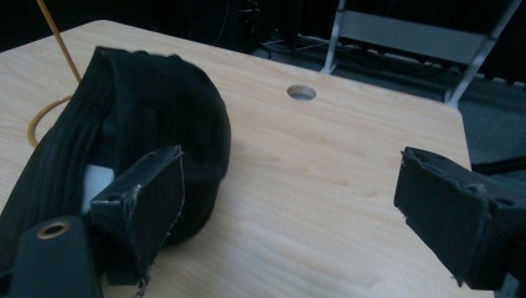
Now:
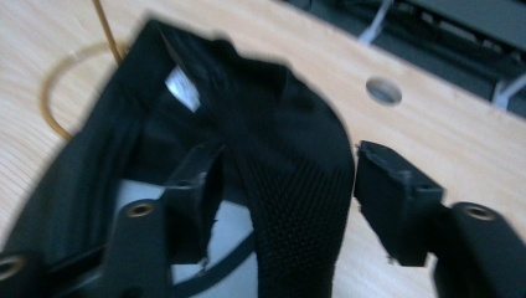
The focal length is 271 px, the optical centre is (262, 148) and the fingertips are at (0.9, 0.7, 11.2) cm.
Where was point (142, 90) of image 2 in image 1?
[98, 100]
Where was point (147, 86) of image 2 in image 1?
[101, 97]
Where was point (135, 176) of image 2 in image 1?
[98, 162]
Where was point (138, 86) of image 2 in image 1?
[95, 98]
